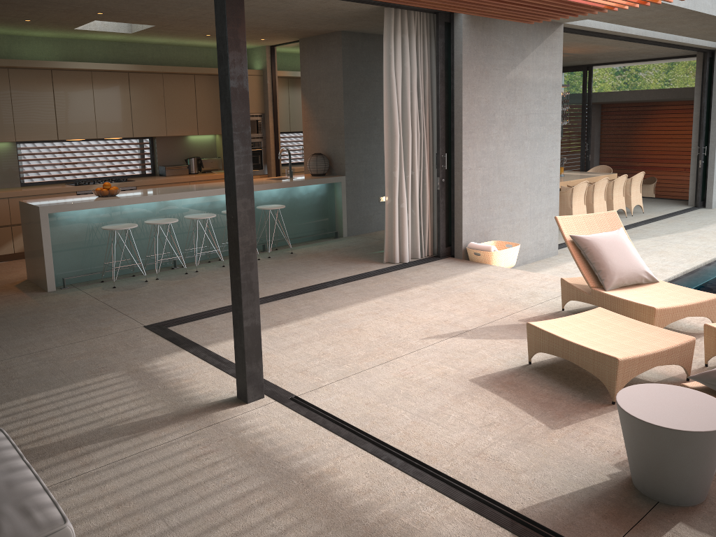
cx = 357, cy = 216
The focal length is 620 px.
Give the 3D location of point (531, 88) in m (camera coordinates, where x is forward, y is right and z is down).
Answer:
(8.17, 2.29, -1.69)

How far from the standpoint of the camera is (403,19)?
706 centimetres

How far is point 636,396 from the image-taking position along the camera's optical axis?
288cm

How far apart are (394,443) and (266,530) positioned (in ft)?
2.99

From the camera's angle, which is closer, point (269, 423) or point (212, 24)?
point (269, 423)

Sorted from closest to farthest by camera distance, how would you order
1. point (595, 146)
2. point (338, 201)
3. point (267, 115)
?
point (338, 201) → point (267, 115) → point (595, 146)

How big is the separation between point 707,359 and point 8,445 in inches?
162

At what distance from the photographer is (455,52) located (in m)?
7.25

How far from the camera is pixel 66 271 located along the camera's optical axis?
22.0ft

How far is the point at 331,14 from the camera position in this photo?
737cm

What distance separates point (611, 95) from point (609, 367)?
13693 mm

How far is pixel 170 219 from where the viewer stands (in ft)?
23.4

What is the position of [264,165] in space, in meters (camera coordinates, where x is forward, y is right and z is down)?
(10.48, -1.58, -0.87)

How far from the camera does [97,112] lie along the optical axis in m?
8.79

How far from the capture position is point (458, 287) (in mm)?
6283

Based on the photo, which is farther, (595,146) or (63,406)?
(595,146)

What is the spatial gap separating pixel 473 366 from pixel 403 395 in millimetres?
676

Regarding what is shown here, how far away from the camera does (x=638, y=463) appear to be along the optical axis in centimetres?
275

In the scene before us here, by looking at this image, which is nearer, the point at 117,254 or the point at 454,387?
the point at 454,387

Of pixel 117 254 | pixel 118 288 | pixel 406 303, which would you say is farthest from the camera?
pixel 117 254

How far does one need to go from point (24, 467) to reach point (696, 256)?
8.77 metres

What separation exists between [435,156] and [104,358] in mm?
4485

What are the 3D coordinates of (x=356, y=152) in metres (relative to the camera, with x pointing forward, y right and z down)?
(9.11, -0.02, -0.95)
